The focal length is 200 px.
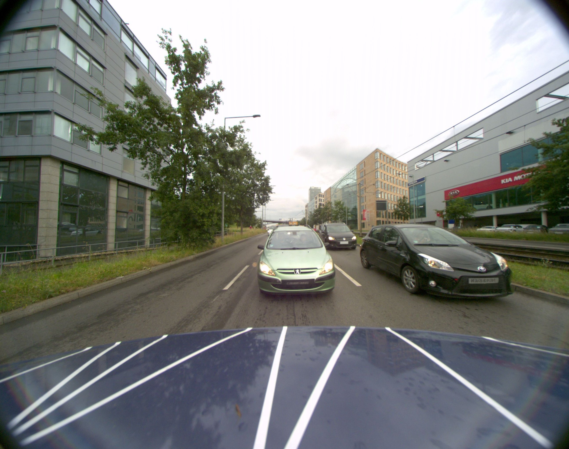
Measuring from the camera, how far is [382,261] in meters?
5.38

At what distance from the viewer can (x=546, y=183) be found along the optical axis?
674 inches

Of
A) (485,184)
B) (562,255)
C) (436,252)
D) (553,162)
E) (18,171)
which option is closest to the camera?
(436,252)

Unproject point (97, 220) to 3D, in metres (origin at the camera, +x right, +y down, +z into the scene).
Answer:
(-17.82, -0.56, 18.94)

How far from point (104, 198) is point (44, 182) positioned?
4531 mm

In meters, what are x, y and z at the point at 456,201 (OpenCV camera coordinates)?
(24.83, -3.63, 28.95)

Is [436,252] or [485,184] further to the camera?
[485,184]

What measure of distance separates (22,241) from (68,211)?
342 centimetres

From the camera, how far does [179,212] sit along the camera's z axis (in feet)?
35.7

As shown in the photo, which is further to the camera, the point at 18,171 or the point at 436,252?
the point at 18,171

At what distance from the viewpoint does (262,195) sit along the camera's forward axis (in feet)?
91.6

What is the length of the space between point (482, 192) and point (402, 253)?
1719 inches

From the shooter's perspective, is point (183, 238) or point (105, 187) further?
point (105, 187)

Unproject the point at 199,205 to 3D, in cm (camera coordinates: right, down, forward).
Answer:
(-474, -115, 1105)

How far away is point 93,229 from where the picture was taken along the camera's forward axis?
18559mm

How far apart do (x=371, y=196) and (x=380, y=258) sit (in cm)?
7539

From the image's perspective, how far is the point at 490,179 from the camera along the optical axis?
33.3 metres

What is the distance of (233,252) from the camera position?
12708 mm

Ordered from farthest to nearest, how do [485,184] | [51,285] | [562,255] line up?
[485,184]
[562,255]
[51,285]

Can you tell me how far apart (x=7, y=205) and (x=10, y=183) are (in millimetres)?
1697

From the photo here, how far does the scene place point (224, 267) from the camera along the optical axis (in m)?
8.22

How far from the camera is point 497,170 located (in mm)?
32277

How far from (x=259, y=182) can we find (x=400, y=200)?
29517mm
